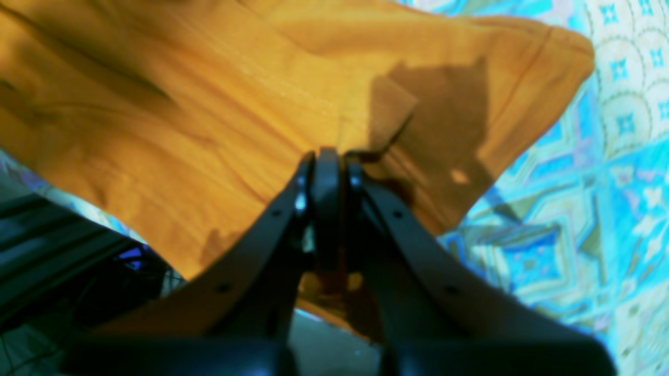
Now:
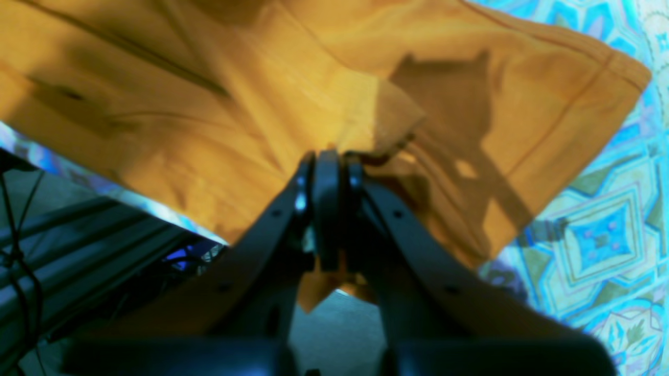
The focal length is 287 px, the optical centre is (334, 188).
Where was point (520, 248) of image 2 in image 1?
hidden
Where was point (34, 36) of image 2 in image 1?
out of view
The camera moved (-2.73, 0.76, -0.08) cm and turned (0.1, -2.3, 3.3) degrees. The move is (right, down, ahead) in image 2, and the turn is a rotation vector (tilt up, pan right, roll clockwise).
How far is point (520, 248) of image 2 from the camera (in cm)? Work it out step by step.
In image 1: hidden, so can't triangulate
Estimated depth ≈ 15.4 cm
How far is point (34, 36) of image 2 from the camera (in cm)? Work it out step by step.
In image 1: out of view, so can't triangulate
Estimated depth ≈ 12.4 cm
